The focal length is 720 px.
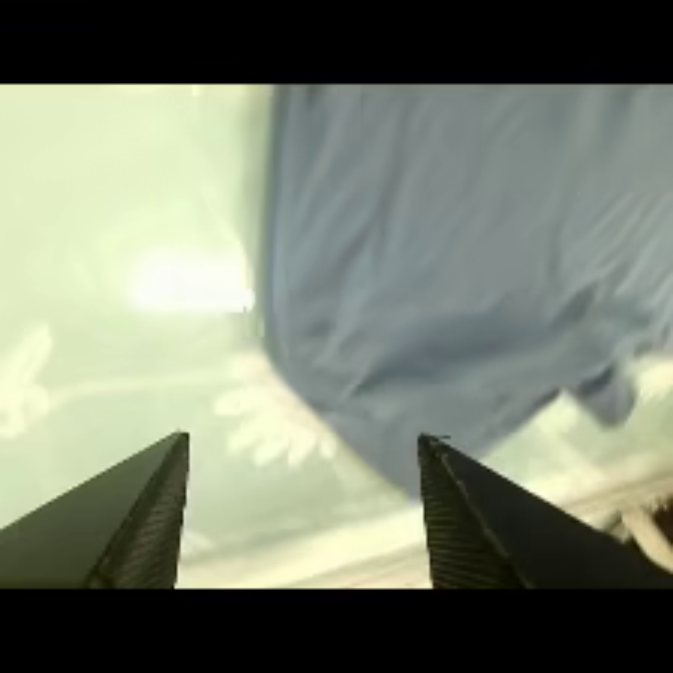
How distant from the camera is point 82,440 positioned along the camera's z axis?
0.833 feet

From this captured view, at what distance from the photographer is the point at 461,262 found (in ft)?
0.98

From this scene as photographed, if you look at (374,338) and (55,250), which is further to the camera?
(374,338)

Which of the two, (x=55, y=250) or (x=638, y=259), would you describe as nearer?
(x=55, y=250)

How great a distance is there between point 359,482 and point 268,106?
232 mm

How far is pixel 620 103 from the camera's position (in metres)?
0.29

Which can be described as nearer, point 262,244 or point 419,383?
point 262,244

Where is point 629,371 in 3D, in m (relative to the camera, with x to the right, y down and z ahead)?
(0.211, 0.015, 0.482)

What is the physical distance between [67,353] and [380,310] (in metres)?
0.12

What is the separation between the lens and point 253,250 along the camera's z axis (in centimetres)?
23.6

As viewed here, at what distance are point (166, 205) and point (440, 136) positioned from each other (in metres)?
0.10

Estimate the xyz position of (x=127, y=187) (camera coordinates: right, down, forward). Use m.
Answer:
(-0.051, -0.044, 0.198)

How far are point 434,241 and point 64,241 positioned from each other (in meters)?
0.14

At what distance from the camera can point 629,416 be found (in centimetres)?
54.4

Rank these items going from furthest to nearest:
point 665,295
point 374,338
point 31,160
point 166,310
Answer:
point 665,295 > point 374,338 > point 166,310 > point 31,160

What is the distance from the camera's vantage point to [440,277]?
298mm

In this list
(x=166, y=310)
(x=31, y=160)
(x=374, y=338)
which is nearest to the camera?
(x=31, y=160)

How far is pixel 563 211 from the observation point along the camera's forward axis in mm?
315

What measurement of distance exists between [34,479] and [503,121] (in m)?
0.21

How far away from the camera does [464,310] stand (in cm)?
32.4

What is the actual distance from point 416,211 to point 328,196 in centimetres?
4.2

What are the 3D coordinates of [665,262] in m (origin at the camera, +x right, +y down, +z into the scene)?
(0.195, -0.047, 0.401)

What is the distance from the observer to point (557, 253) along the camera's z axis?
1.098 ft
